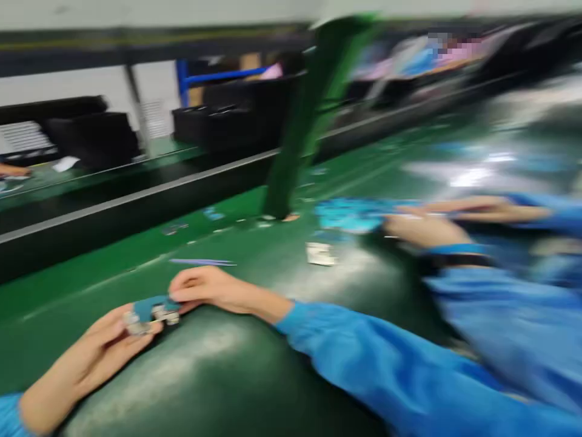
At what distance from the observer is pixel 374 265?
1.637 feet

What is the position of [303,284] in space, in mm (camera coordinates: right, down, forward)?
(19, 155, 412)

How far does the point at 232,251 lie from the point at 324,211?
0.296m

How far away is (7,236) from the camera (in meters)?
0.243

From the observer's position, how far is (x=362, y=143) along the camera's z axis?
73.62 inches

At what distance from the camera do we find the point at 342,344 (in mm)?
285

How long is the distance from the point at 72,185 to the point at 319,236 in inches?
37.14

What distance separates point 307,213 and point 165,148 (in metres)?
0.951

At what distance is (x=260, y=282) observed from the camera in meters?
0.383

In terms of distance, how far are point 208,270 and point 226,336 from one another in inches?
5.19

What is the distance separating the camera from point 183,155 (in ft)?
3.086

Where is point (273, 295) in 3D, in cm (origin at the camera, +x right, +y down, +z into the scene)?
(-2.2, 14.6, 30.6)

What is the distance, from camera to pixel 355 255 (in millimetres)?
505

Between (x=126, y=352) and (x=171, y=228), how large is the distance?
1.035 feet

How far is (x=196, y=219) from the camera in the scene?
18.36 inches

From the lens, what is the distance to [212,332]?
27.8 centimetres

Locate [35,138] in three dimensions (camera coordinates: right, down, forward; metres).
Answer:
(-1.781, -0.871, 0.771)
